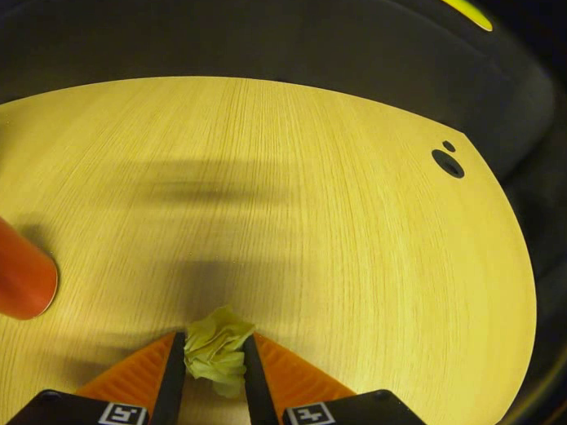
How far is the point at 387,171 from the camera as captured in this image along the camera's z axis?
26.3cm

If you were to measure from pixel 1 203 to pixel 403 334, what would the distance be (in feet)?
1.316

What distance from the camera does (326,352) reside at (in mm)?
145

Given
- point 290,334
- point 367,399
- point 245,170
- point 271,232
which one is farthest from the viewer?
point 245,170

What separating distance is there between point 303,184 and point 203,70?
0.275 m

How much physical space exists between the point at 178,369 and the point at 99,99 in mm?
392

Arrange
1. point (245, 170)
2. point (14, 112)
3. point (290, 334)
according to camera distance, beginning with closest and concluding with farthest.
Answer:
point (290, 334)
point (245, 170)
point (14, 112)

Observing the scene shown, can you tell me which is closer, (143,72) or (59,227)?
(59,227)

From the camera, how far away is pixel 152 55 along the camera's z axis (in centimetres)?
28.3

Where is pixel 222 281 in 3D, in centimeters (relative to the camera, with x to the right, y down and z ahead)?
(-3.8, 5.1, 15.9)

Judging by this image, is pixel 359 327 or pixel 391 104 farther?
pixel 391 104

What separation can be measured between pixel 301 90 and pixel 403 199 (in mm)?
220

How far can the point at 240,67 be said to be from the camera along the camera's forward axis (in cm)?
33.0

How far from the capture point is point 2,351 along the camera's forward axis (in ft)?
0.250

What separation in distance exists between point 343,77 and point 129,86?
321mm

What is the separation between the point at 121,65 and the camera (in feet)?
0.948

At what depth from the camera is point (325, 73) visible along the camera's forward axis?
0.341m

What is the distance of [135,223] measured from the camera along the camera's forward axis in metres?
0.170

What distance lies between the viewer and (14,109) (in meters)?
0.259

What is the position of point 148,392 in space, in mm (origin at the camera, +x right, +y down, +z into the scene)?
(-45, 78, 66)

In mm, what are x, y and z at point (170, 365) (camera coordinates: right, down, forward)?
(-47, 81, 92)

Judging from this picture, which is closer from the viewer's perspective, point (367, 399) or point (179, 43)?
point (367, 399)

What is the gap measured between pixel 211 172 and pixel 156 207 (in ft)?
0.194
